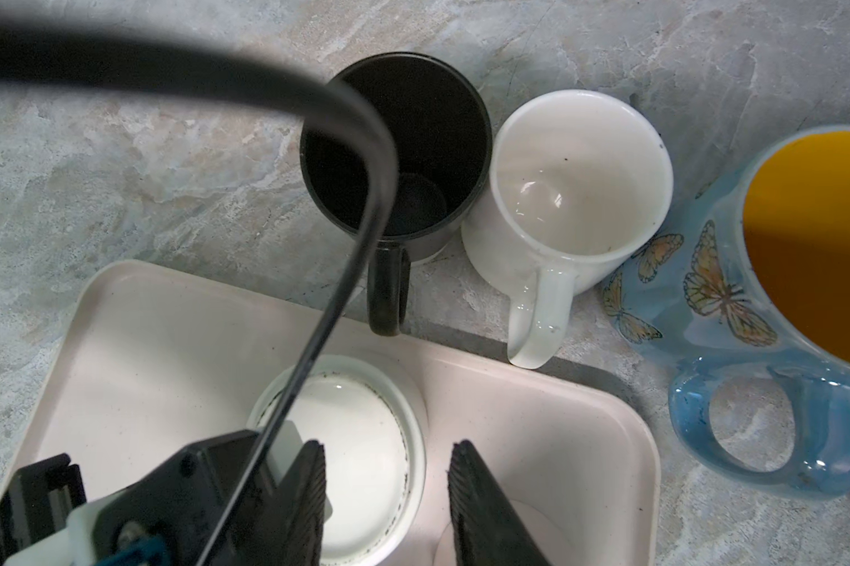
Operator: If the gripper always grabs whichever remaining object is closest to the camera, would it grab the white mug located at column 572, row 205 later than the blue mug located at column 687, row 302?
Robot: yes
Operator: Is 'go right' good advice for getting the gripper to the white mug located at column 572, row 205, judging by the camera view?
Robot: yes
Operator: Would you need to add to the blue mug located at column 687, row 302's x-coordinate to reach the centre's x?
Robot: no
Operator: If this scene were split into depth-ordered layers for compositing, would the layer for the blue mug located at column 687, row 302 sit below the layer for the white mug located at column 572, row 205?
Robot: no
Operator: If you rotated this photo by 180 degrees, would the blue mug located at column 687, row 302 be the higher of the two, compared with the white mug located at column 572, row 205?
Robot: yes
